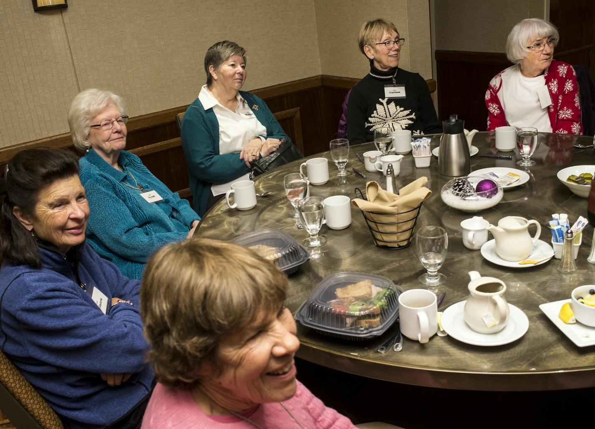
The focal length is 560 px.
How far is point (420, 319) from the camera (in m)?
1.405
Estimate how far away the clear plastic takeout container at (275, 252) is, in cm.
185.7
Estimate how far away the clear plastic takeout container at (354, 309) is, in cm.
148.7
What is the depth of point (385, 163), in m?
2.594
